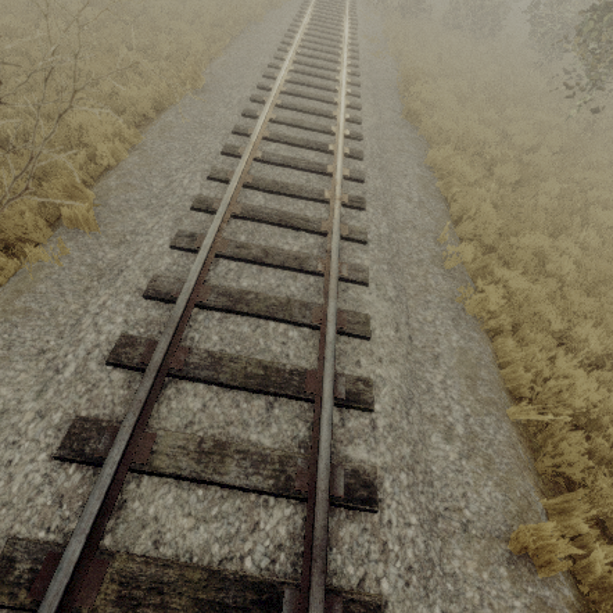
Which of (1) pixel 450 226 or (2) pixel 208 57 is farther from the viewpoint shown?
(2) pixel 208 57

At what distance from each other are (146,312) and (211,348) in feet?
2.72

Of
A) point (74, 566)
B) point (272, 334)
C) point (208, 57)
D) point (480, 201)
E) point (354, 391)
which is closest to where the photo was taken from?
point (74, 566)

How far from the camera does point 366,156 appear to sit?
9.00 m

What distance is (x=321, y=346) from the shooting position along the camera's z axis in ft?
15.0

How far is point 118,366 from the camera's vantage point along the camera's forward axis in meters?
3.96

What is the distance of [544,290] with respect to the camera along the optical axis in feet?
21.4

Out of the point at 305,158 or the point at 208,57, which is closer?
the point at 305,158

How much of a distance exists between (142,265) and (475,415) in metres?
4.03

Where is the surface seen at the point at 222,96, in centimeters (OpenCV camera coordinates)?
(-192, -468, 1059)

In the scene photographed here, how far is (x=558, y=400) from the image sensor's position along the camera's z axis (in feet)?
17.6

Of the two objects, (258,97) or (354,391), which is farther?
(258,97)

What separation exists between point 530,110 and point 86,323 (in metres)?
15.1

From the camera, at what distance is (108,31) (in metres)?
12.8

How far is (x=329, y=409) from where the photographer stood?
148 inches

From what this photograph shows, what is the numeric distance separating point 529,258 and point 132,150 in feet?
22.5

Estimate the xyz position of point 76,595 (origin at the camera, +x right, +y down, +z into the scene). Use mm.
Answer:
(-1403, 1765, 2486)

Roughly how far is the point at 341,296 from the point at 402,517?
2.74 m

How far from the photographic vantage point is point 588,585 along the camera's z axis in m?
3.80

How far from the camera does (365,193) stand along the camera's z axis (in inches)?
303

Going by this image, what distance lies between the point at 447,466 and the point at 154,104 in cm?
920

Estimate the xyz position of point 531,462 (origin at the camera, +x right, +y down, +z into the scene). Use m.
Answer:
(2.37, 1.66, 4.60)

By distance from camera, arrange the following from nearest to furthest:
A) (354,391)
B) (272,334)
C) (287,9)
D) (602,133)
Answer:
1. (354,391)
2. (272,334)
3. (602,133)
4. (287,9)
